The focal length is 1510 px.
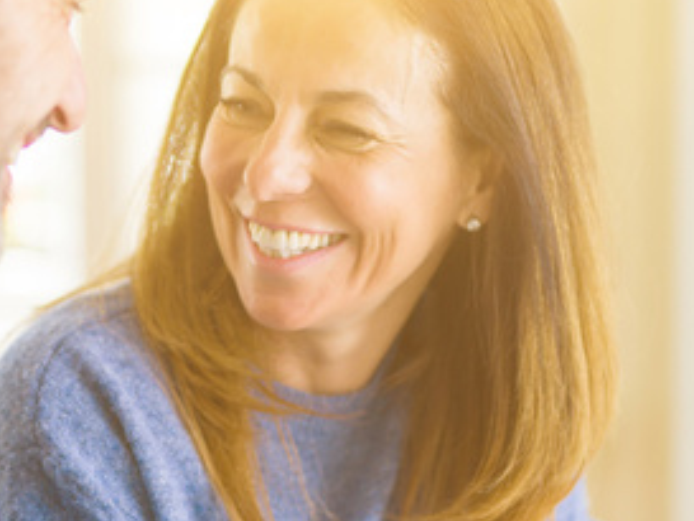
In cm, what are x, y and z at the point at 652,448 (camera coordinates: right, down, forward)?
(54, 34, 269)

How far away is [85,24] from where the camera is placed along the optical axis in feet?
9.32

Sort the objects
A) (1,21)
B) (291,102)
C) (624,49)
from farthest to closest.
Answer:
(624,49) → (291,102) → (1,21)

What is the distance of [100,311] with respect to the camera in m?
1.34

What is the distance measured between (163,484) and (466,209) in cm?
40

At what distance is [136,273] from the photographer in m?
1.39

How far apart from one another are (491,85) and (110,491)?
488 millimetres

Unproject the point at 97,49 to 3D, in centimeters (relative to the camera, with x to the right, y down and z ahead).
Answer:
(-47, -39, 284)

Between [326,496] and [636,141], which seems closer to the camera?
[326,496]

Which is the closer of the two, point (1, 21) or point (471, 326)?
point (1, 21)

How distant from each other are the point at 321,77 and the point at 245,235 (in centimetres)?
16

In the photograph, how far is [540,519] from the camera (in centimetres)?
138

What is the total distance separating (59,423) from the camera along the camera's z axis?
3.97ft

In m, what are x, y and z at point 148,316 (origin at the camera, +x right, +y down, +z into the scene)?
(-0.18, 0.05, 1.34)

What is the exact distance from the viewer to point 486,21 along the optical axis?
134 cm

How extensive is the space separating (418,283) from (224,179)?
0.25 meters

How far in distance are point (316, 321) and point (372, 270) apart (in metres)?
0.07

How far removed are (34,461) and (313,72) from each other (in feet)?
1.30

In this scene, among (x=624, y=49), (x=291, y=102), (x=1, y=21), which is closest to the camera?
(x=1, y=21)

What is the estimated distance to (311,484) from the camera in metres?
1.40

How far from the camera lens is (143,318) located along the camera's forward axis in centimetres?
133

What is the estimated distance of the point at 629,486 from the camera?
8.87 ft
